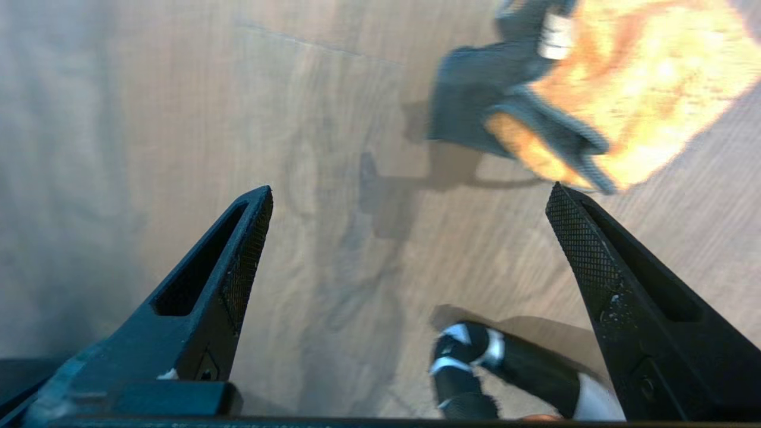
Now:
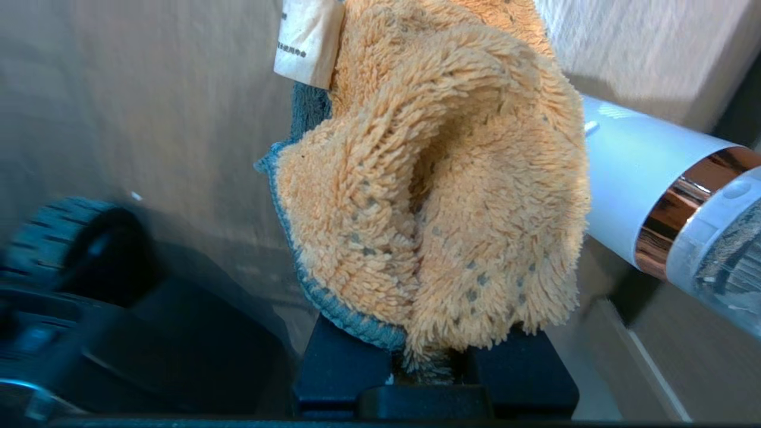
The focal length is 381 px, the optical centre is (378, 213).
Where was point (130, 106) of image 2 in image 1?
[166, 270]
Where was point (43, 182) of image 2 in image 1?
[87, 307]
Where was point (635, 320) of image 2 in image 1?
out of view
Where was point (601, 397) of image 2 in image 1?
out of view
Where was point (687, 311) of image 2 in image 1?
out of view
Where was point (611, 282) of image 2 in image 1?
out of view
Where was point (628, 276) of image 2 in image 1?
out of view
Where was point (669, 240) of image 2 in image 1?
out of view
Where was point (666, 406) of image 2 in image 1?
out of view
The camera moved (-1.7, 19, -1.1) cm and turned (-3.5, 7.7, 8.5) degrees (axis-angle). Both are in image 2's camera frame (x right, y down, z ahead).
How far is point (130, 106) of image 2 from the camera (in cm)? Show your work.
Match in image 1: (166, 270)
Lens distortion: small
With the camera's turn undone = (166, 270) rotated by (3.5, -7.7, -8.5) degrees = (106, 287)
Disparity in y = 287 − 106 = 181 px
Pixels from centre = 287 − 213 = 74 px
Depth = (focal length × move down − pixels from centre × move ahead) / disparity = (381 × 19 − 74 × (-1.1)) / 181 = (7239 − (-81.4)) / 181 = 7320.4 / 181 = 40.4 cm
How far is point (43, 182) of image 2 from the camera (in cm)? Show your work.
Match in image 1: (87, 307)
Lens distortion: small
With the camera's turn undone = (87, 307) rotated by (3.5, -7.7, -8.5) degrees = (21, 342)
Disparity in y = 342 − 182 = 160 px
Pixels from centre = 342 − 213 = 129 px
Depth = (focal length × move down − pixels from centre × move ahead) / disparity = (381 × 19 − 129 × (-1.1)) / 160 = (7239 − (-141.9)) / 160 = 7380.9 / 160 = 46.1 cm
